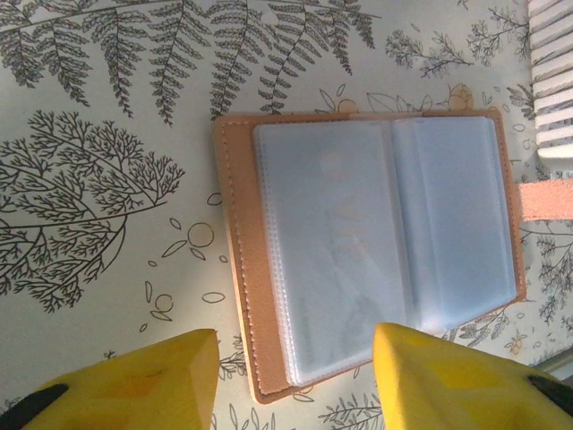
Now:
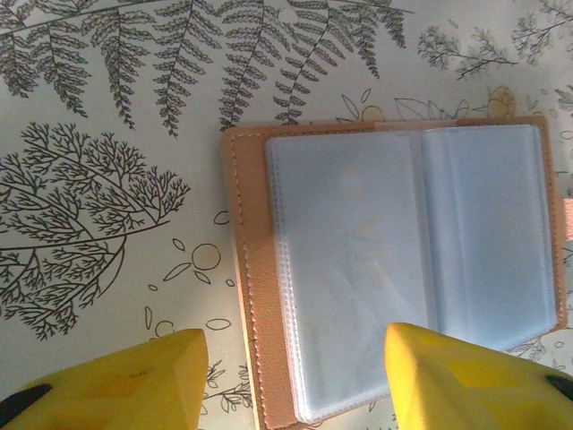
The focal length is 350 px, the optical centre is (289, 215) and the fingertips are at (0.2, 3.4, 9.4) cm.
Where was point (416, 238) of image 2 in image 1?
[391, 217]
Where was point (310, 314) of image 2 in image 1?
[297, 286]
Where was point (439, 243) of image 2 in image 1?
[411, 222]
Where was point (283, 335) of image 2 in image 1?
[274, 305]
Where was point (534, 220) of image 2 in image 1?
[493, 202]
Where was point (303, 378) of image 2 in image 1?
[293, 345]
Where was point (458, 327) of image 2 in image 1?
[431, 298]
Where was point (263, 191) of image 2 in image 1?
[252, 173]
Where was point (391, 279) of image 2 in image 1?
[370, 254]
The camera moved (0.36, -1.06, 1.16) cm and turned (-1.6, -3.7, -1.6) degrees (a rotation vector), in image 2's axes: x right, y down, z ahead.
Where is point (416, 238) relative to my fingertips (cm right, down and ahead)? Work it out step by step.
Same point in image 1: (391, 217)
Lens distortion: small
With the camera's turn undone = (391, 217) rotated by (1.6, 3.7, 1.6) degrees = (416, 210)
Parallax in y = 210 − 238 = -28 px
Pixels from centre = 210 − 215 = -5 px
Depth = (focal length × move down − pixels from centre × move ahead) / parallax = (350 × (-1.06) − (-5) × 1.16) / (-28) = (-371 − (-5.8)) / (-28) = -365.2 / (-28) = 13.0 cm
Right of the camera = (x − centre x) × depth / focal length = (416 − 289) × 13.0 / 350 = 4.7 cm
Down from the camera = (y − centre y) × depth / focal length = (238 − 215) × 13.0 / 350 = 0.9 cm
From the fingertips = (right, down, depth) − fingertips = (4.7, 0.9, 13.0) − (0.2, 3.4, 9.4) = (4.5, -2.5, 3.6) cm
Between the fingers? no
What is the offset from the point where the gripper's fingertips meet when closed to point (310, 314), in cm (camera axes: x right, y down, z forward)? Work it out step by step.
Same point in image 1: (297, 286)
Lens distortion: small
With the camera's turn undone = (297, 286) rotated by (1.6, 3.7, 1.6) degrees = (318, 277)
Parallax in y = 277 − 314 = -37 px
Pixels from centre = 277 − 215 = 62 px
Depth = (focal length × move down − pixels from centre × move ahead) / parallax = (350 × (-1.06) − 62 × 1.16) / (-37) = (-371 − 71.92) / (-37) = -442.92 / (-37) = 12.0 cm
Right of the camera = (x − centre x) × depth / focal length = (310 − 289) × 12.0 / 350 = 0.7 cm
Down from the camera = (y − centre y) × depth / focal length = (314 − 215) × 12.0 / 350 = 3.4 cm
From the fingertips = (right, down, depth) − fingertips = (0.7, 3.4, 12.0) − (0.2, 3.4, 9.4) = (0.5, 0.0, 2.6) cm
Between the fingers? no
